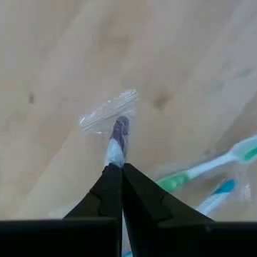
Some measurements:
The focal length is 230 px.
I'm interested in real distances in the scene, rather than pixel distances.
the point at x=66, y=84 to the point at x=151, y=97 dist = 2.5 in
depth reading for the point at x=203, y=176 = 7.0 in
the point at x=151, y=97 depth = 6.7 in
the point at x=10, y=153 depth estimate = 6.7 in
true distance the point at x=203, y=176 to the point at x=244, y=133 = 1.7 in
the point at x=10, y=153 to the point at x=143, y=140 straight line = 4.0 in
